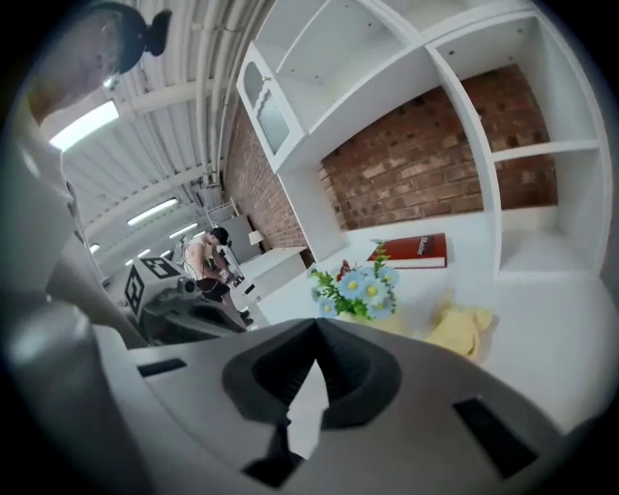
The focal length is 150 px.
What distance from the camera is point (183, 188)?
261.9 cm

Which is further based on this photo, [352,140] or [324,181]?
[324,181]

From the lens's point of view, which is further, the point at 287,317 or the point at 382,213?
the point at 382,213

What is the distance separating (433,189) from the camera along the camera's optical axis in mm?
463

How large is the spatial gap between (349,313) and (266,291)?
3.652 ft

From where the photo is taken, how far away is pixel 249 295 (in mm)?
1975

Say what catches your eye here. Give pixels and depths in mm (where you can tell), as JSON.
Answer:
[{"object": "small cream flower pot", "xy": [373, 322]}, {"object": "crumpled yellow cloth", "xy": [462, 328]}, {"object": "red book", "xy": [419, 251], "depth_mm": 394}]

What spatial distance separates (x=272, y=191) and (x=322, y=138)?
108.9cm

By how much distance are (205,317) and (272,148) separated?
70.3 cm

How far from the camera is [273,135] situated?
21.64 inches

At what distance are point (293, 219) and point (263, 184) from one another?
1.933 ft

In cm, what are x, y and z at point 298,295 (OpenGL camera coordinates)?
(-6.0, -18.6, -54.1)

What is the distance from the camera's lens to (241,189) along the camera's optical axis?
86.85 inches

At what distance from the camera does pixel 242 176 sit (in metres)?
1.920

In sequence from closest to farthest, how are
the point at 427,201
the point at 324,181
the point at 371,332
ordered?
the point at 371,332, the point at 427,201, the point at 324,181

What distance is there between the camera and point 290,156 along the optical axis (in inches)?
21.27

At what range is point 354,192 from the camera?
2.500 ft

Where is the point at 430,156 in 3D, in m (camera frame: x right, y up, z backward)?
(0.441, 0.342, -0.412)
